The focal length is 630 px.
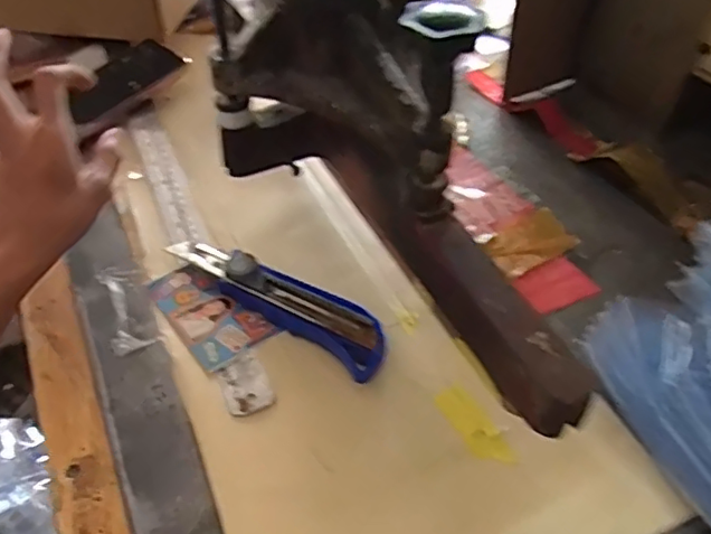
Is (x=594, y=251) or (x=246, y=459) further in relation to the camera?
(x=594, y=251)

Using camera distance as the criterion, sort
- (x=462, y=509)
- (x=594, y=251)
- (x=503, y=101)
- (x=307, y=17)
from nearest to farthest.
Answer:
(x=462, y=509)
(x=307, y=17)
(x=594, y=251)
(x=503, y=101)

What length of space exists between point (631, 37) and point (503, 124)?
11.5cm

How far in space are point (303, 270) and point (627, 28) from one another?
1.080 feet

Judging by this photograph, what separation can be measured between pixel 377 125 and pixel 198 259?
0.548 ft

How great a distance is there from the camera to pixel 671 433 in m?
0.32

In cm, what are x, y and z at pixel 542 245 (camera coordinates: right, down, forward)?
(13.0, -1.5, 45.2)

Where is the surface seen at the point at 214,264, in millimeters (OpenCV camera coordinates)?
(-96, -2, 420)

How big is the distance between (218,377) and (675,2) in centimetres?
42.3

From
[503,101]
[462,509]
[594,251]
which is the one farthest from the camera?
[503,101]

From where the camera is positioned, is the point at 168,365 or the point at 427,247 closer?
the point at 427,247

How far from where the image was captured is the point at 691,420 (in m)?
0.32

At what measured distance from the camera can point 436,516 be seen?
0.31m

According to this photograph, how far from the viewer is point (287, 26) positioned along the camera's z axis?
352mm

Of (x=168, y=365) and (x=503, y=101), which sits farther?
(x=503, y=101)

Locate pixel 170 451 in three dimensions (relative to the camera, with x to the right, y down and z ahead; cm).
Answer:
(-10.2, 10.1, 33.7)

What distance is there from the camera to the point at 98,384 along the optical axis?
0.37 metres

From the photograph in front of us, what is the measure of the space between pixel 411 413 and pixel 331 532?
0.08m

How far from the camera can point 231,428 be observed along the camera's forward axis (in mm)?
348

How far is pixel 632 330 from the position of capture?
35.0cm

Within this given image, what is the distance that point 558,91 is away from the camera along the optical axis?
585 mm

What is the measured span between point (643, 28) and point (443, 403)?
35.1 centimetres

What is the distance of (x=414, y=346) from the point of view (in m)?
0.38
